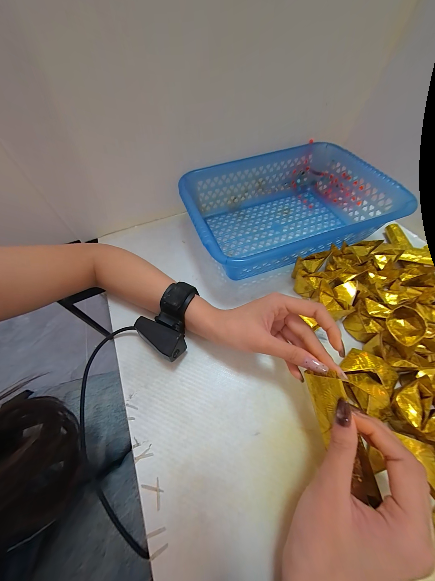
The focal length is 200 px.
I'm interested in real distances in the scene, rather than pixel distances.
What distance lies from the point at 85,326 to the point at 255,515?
1227mm

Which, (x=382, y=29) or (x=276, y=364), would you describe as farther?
(x=382, y=29)

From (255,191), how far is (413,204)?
26.3cm

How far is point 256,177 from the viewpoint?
1.326 ft

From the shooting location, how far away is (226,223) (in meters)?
0.40

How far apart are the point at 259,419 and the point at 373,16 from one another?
0.53 m

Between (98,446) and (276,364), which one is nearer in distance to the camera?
(276,364)

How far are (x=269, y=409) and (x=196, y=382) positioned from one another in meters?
0.09

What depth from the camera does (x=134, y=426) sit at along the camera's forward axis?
22.5 centimetres

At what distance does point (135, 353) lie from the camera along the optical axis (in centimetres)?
27.0

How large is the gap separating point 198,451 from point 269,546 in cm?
9.4

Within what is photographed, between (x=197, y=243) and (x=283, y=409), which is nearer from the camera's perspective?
(x=283, y=409)

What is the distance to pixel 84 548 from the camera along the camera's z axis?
0.25 metres

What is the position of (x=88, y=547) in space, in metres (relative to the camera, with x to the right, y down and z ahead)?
(-0.163, 0.323, 0.247)

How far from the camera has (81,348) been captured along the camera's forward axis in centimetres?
107.7

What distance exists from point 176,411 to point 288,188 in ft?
1.56

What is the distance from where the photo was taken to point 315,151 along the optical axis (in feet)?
1.31

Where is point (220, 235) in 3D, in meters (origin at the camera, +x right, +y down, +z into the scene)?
(0.006, -0.108, 0.386)

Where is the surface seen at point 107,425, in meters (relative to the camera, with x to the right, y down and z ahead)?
(-0.168, 0.206, 0.300)

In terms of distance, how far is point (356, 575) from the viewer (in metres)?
0.13

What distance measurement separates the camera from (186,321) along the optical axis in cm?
24.8
